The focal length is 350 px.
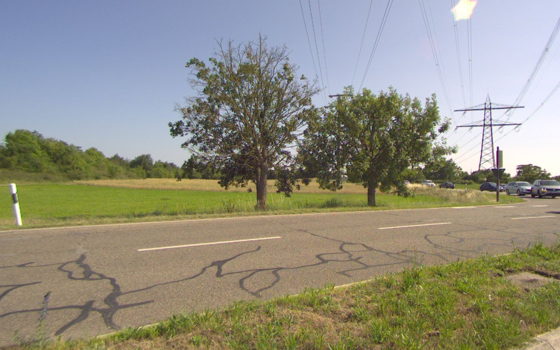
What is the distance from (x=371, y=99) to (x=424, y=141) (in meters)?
3.15

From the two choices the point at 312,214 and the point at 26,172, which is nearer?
the point at 312,214

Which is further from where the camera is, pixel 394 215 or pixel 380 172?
pixel 380 172

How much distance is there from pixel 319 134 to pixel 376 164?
3.74 meters

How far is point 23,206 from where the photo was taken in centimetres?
1901

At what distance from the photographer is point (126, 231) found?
797 centimetres

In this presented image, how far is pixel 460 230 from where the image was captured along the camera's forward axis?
351 inches

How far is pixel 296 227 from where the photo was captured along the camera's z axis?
879 cm

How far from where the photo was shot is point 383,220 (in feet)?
34.1

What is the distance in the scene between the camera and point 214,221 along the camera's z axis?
9.48 m

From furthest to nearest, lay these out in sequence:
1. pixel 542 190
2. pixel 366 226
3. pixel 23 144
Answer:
pixel 23 144, pixel 542 190, pixel 366 226

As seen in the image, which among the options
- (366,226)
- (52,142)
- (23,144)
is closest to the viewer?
(366,226)

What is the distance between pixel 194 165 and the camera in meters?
14.1

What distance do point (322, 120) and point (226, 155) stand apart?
4784 mm

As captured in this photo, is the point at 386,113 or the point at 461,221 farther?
the point at 386,113

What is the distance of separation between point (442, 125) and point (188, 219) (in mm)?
12611

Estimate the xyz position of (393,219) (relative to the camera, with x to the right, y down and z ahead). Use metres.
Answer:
(3.44, 1.30, 10.60)

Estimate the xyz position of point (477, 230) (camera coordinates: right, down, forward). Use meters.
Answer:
(5.06, 1.37, 8.93)

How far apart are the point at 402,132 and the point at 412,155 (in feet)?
9.26

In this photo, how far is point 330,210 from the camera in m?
12.5

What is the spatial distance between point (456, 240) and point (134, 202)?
21.2 meters

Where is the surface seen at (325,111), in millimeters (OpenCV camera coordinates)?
(2141, -2877, 16469)

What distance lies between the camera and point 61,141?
8049cm
